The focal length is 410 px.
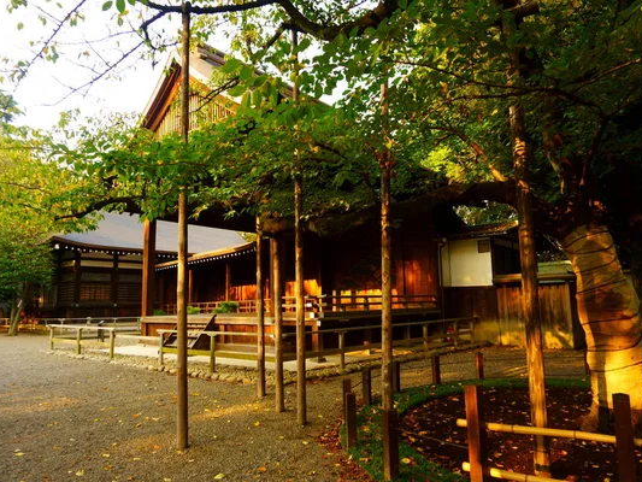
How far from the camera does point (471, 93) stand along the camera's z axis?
4684 mm

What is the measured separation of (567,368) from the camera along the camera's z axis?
9.51 m

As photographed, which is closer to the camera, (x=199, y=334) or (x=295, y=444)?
(x=295, y=444)

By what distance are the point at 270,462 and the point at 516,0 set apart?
5.79 metres

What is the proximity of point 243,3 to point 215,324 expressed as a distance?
1074 cm

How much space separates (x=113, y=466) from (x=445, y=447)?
143 inches

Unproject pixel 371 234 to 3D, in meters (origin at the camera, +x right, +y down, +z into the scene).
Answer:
(2.00, -0.26, 16.06)

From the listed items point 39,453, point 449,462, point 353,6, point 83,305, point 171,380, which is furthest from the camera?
point 83,305

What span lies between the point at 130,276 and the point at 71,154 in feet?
77.7

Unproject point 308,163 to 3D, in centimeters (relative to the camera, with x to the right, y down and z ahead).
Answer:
(-16, -109, 580)

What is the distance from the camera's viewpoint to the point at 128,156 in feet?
13.7

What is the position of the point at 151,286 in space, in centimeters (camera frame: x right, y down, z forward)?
(-672, 179, 1659)

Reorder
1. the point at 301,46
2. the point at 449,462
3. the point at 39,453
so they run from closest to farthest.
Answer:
the point at 301,46, the point at 449,462, the point at 39,453

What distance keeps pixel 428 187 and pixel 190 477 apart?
6420mm

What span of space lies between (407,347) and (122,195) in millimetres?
9303

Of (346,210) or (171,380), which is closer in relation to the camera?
(346,210)

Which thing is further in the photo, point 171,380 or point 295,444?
point 171,380

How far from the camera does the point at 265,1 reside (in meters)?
5.26

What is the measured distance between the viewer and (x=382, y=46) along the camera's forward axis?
302 centimetres

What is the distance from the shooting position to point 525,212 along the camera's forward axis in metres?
3.88

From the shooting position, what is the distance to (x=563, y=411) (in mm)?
5566

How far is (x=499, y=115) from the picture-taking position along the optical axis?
19.6ft

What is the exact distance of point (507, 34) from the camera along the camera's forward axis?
319cm
